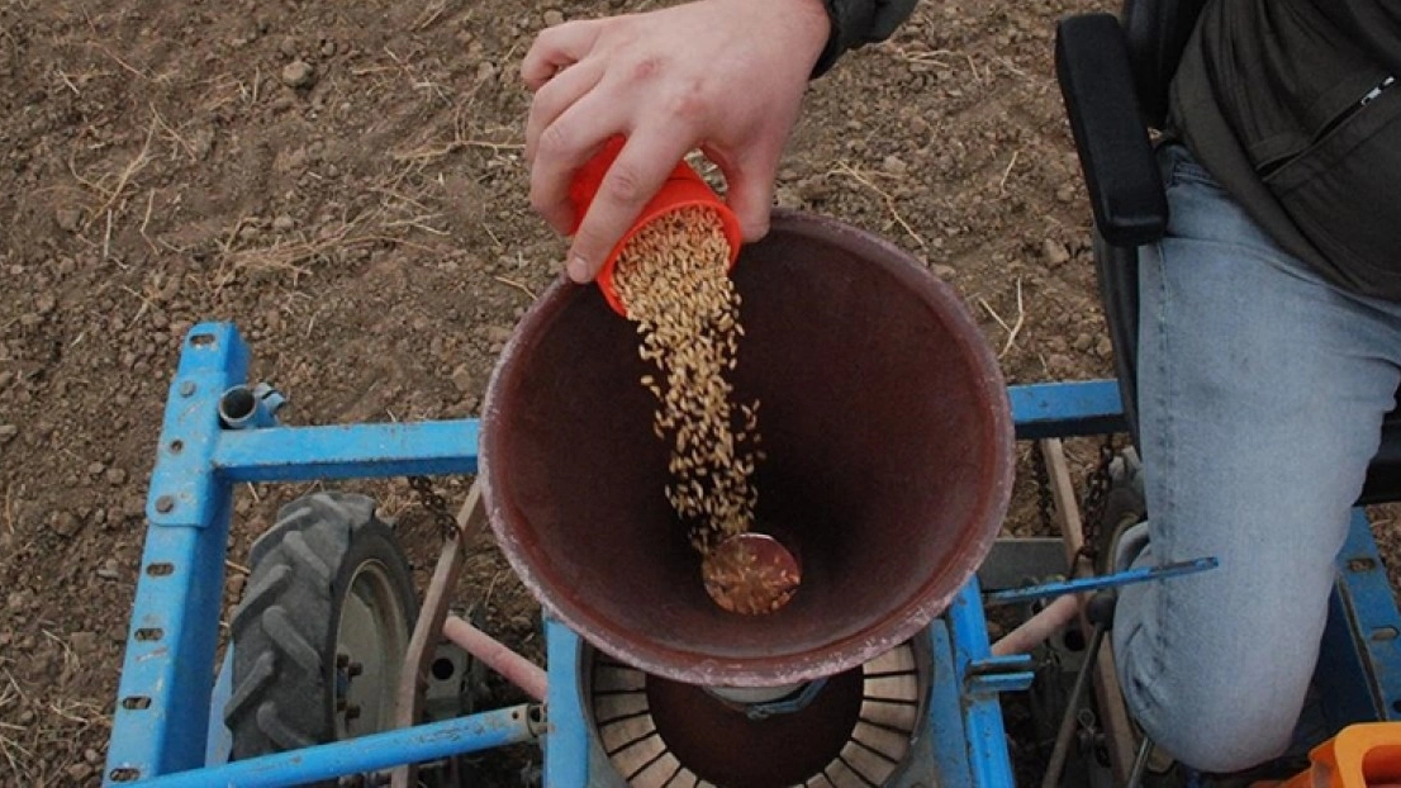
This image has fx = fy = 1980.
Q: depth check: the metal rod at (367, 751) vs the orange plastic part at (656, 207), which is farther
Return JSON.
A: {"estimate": "metal rod"}
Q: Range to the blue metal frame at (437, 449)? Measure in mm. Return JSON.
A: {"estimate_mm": 1216}
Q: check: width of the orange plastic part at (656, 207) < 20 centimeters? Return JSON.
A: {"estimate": true}
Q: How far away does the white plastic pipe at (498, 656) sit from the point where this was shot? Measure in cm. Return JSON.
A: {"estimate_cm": 127.0}
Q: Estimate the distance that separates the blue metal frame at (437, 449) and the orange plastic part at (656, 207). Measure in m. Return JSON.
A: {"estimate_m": 0.327}
